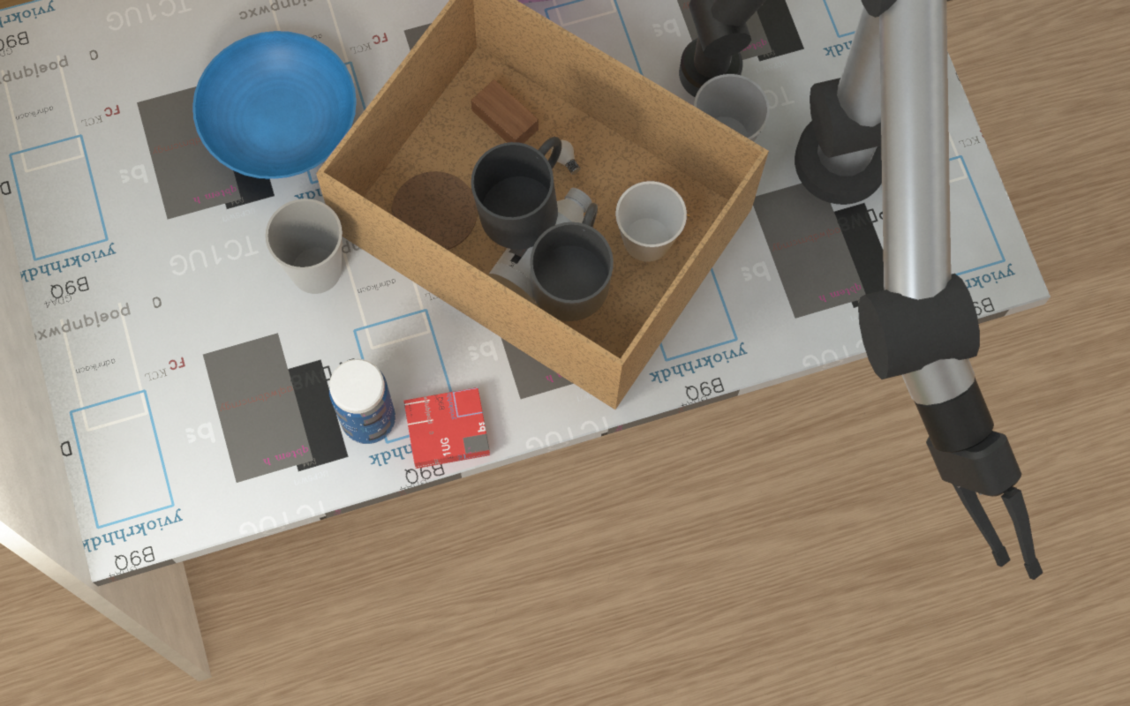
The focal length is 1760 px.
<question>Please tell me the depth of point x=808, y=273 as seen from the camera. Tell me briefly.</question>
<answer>Roughly 6.8 feet from the viewpoint.</answer>
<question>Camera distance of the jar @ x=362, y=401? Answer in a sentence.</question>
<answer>It's 6.2 feet away.</answer>
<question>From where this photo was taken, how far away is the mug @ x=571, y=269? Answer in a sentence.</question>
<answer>That's 6.6 feet.</answer>
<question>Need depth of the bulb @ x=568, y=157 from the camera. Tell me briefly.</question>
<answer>Close to 6.9 feet.</answer>
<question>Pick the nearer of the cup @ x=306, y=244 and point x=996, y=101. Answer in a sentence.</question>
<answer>The cup @ x=306, y=244 is closer.</answer>
